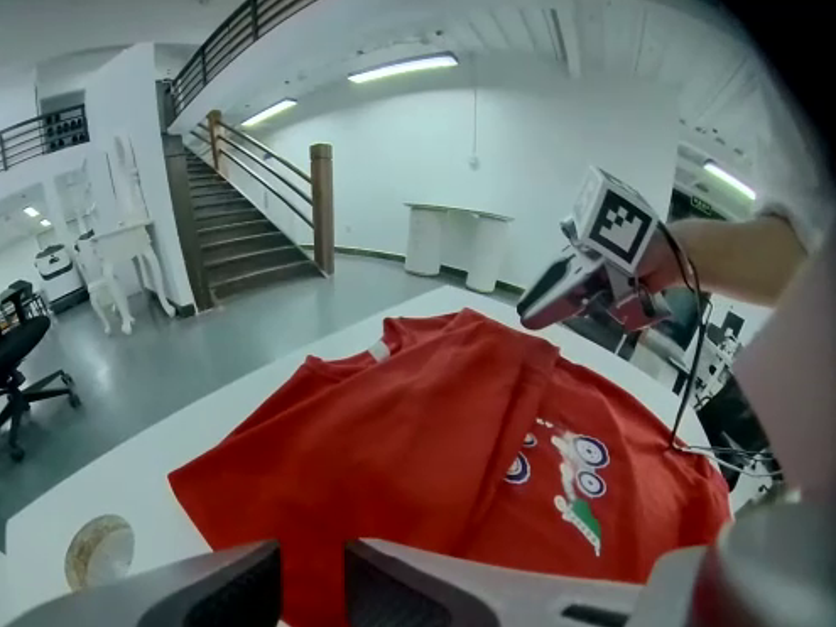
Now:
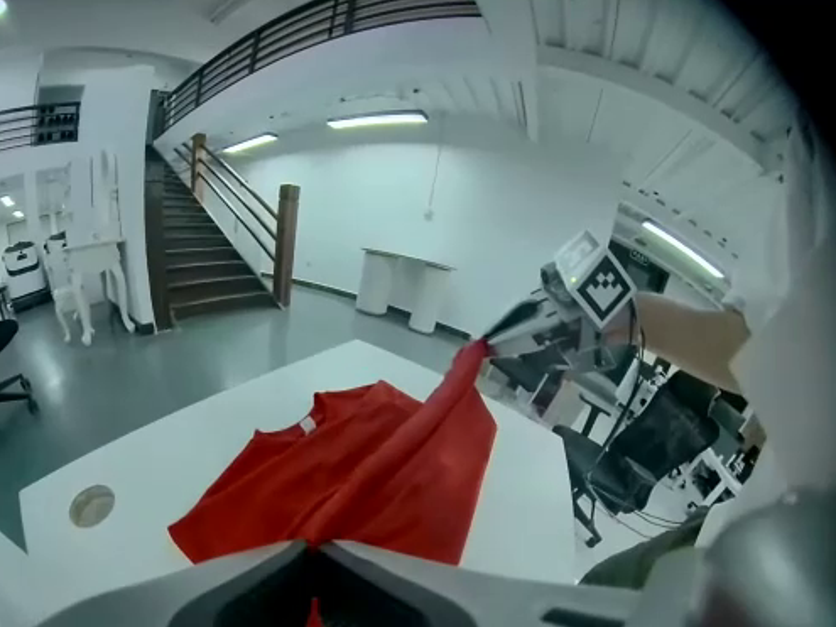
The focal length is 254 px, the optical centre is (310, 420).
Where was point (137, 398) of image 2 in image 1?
[183, 380]
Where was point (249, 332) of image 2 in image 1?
[293, 303]
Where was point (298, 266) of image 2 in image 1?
[338, 230]
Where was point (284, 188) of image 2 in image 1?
[315, 148]
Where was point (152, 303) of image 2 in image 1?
[190, 283]
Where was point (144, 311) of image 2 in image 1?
[182, 293]
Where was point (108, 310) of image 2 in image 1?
[147, 298]
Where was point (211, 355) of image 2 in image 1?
[256, 329]
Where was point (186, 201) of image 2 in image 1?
[212, 180]
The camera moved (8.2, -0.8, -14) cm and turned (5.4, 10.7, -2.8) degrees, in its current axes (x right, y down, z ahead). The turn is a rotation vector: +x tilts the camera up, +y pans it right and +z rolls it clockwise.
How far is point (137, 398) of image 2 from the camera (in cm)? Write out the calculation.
Same point in image 1: (183, 380)
Lens distortion: too large to triangulate
Estimated depth ≈ 119.8 cm
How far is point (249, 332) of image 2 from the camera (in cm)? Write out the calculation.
Same point in image 1: (293, 303)
Lens distortion: small
Without the rotation = (293, 303) rotated by (-5.4, -10.7, 2.8) degrees = (251, 326)
Parallax in y = 326 - 332 = -6 px, too small to triangulate
Estimated depth ≈ 203.0 cm
